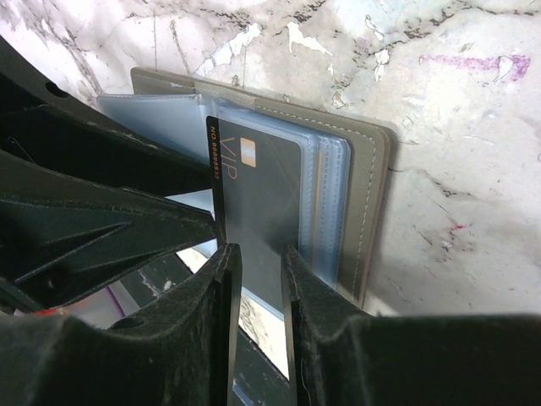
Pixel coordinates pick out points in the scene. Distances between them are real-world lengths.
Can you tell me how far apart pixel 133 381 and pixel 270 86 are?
11.9cm

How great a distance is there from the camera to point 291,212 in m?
0.142

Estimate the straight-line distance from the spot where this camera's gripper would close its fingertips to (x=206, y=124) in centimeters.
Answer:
6.0

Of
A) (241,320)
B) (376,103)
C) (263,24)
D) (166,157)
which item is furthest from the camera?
(241,320)

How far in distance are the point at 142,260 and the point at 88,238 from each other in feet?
0.082

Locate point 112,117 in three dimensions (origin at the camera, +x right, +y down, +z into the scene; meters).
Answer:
(-0.078, -0.042, 0.180)

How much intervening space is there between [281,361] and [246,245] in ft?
0.281

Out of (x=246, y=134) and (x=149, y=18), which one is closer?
(x=246, y=134)

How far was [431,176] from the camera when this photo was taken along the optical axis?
0.362ft

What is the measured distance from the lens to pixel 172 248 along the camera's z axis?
162mm

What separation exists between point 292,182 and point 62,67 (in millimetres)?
265

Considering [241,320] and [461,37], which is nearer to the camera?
[461,37]

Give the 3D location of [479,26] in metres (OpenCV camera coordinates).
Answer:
(0.051, -0.043, 0.089)

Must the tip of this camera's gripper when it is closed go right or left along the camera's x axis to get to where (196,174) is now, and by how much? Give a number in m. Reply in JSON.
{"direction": "left", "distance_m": 0.031}

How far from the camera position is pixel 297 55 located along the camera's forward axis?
0.130 m

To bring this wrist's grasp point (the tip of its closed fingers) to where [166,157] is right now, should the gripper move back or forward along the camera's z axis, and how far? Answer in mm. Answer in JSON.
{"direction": "forward", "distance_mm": 19}

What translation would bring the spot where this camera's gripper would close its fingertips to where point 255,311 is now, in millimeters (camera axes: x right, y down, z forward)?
(-5, 43, 64)

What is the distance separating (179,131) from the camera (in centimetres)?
17.3

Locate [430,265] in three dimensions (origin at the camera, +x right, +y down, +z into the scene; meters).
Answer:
(0.053, 0.021, 0.121)

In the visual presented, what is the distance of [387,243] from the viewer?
0.428 ft

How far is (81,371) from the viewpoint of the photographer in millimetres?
38

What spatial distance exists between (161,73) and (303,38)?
10.1cm

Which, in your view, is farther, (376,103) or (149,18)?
(149,18)

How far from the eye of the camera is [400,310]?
0.449 feet

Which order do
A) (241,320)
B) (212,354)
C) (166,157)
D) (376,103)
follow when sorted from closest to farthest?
(212,354) → (376,103) → (166,157) → (241,320)

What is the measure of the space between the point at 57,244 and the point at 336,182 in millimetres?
110

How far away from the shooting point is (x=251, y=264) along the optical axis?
0.175 m
